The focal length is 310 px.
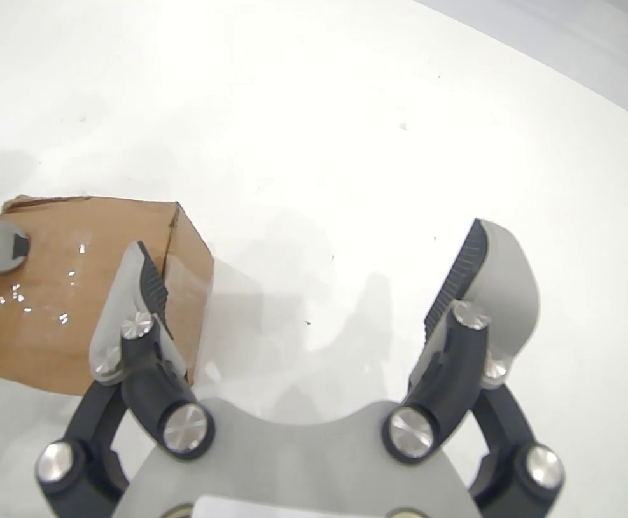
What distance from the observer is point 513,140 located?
269 mm

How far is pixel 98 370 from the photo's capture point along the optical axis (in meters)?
0.075

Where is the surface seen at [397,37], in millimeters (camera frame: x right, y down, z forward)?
(92, -234, 303)

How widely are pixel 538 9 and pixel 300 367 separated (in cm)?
218.6

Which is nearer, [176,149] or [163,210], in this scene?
[163,210]

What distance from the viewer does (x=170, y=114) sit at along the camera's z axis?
243mm

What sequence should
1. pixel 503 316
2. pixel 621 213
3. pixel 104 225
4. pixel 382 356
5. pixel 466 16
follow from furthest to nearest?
pixel 466 16
pixel 621 213
pixel 382 356
pixel 104 225
pixel 503 316

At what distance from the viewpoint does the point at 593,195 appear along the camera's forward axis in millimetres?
258

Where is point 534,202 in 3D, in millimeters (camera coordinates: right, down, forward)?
(177, -46, 249)

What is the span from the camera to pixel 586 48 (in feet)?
4.470

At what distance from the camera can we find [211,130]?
0.242 m

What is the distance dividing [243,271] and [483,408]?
0.155 m

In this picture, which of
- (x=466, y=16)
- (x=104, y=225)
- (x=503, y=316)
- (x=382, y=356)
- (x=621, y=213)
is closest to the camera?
(x=503, y=316)

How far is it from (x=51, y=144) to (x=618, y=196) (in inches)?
18.87

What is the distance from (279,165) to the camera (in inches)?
9.33

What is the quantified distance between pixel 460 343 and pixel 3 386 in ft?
0.806

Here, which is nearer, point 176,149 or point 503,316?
point 503,316

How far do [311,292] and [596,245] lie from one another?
0.732ft

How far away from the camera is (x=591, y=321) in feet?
0.725

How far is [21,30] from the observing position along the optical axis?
26.2 cm

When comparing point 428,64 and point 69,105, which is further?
point 428,64

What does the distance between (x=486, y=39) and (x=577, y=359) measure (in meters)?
0.322

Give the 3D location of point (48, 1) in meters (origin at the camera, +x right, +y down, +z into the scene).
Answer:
(-0.308, -0.297, 0.280)
